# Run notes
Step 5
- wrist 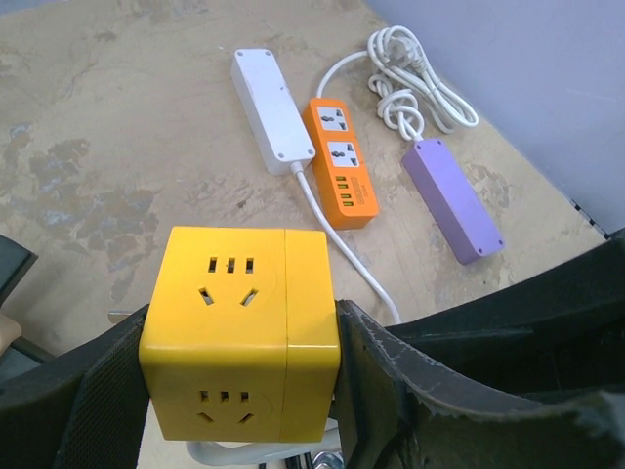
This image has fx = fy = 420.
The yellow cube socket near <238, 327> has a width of 2 inches.
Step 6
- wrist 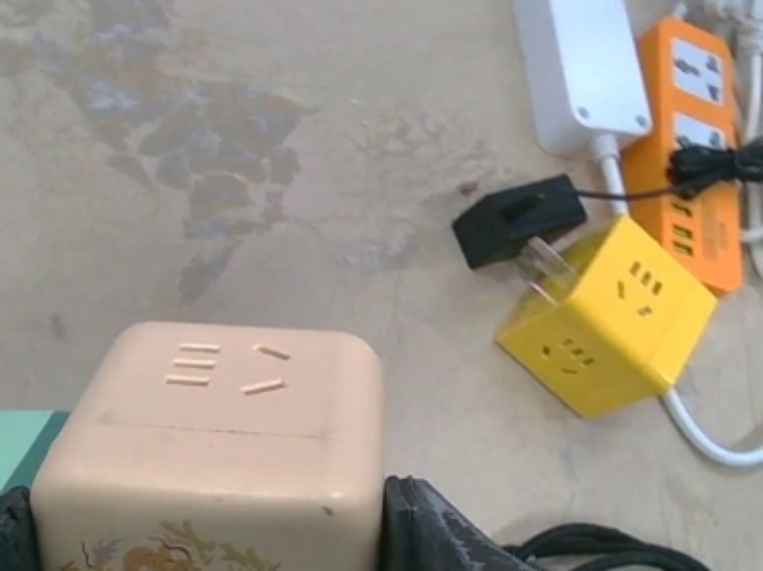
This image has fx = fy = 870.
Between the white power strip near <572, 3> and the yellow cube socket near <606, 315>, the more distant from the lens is the white power strip.
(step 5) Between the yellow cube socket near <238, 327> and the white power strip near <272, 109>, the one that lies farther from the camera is the white power strip.
